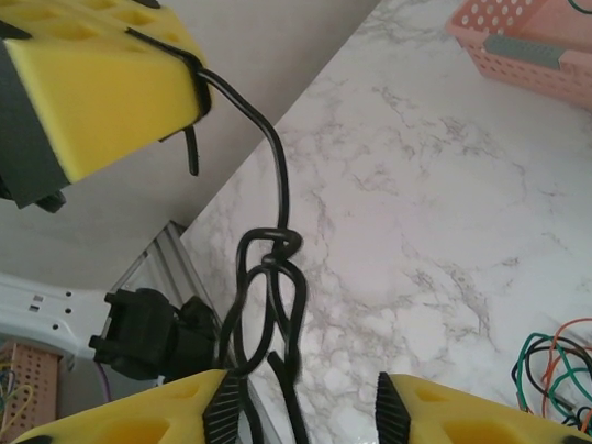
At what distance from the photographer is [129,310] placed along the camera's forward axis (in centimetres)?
46.1

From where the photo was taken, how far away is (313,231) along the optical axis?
0.54 metres

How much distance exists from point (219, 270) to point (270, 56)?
36.8cm

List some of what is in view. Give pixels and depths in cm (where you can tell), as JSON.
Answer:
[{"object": "pink basket", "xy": [570, 52]}, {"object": "dark wire", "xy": [571, 0]}, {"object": "small knot", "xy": [272, 242], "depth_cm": 57.9}]

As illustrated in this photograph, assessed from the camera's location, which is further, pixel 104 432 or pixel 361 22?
pixel 361 22

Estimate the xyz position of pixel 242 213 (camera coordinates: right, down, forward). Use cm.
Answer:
(-8.1, -1.2, 66.0)

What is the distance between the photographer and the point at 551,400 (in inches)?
11.81

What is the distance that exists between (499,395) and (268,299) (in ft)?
0.93

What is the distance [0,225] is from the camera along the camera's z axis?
2.165 feet

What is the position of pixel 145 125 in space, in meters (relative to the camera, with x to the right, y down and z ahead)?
(-0.037, -0.024, 0.107)

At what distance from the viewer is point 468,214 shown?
16.41 inches

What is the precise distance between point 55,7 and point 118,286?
2.462 ft

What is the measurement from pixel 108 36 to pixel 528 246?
0.36m

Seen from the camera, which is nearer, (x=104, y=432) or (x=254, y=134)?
(x=104, y=432)

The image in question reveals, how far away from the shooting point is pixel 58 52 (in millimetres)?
95

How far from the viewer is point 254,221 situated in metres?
0.63

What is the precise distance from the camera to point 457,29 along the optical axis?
430 millimetres

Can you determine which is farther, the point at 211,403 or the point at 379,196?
the point at 379,196
